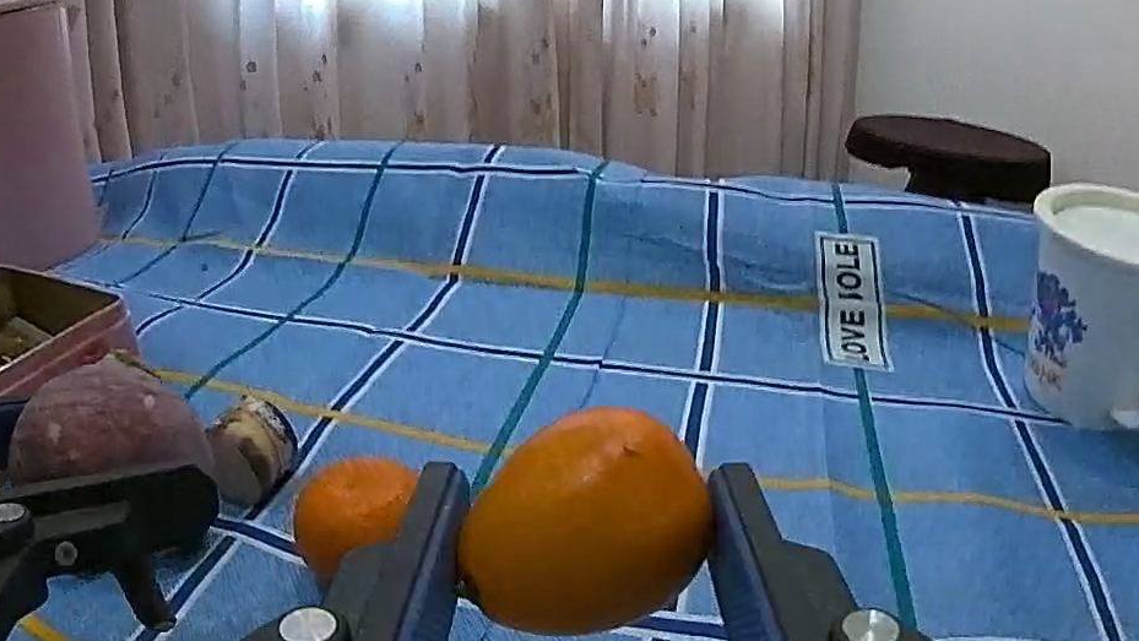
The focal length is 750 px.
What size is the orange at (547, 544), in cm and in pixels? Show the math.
Physical size ≈ 3.8 cm
Endpoints: (466, 585), (698, 469)
Apparent size = √((698 - 466)² + (585 - 469)²) = 259 px
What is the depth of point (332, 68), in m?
1.275
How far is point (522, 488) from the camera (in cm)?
10.5
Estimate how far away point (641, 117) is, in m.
1.807
